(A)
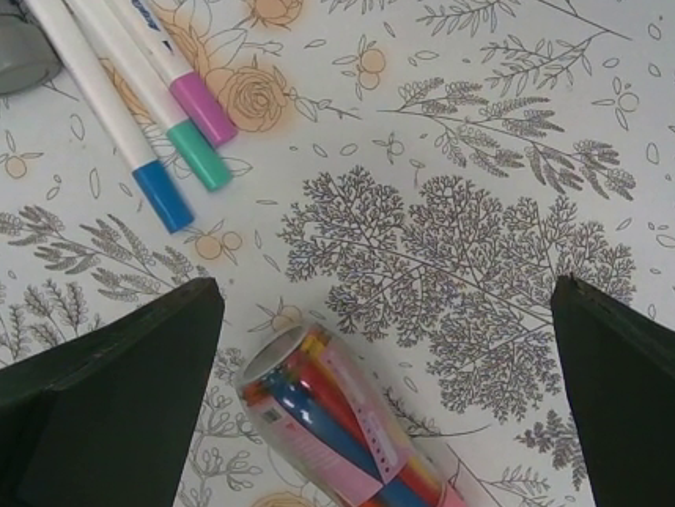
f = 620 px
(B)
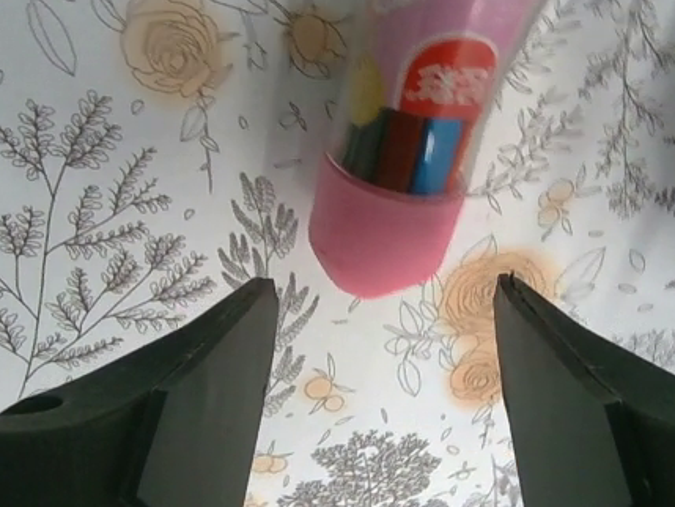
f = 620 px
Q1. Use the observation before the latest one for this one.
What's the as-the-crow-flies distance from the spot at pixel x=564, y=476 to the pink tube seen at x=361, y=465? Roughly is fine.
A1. roughly 11 cm

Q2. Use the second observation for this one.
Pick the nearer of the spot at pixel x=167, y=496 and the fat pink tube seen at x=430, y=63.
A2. The closer one is the spot at pixel x=167, y=496.

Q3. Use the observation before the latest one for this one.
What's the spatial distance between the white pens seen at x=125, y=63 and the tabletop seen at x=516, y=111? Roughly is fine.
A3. Approximately 16 cm.

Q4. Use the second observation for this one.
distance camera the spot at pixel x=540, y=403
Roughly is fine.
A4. That's 10 cm.

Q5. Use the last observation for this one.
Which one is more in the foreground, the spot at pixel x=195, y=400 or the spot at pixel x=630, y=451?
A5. The spot at pixel x=630, y=451 is closer.

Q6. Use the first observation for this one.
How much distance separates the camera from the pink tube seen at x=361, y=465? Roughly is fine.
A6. Roughly 25 cm from the viewpoint.

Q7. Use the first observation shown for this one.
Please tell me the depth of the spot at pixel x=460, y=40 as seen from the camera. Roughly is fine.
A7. Approximately 24 cm.

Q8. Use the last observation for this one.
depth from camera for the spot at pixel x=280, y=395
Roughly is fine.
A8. Maybe 25 cm.

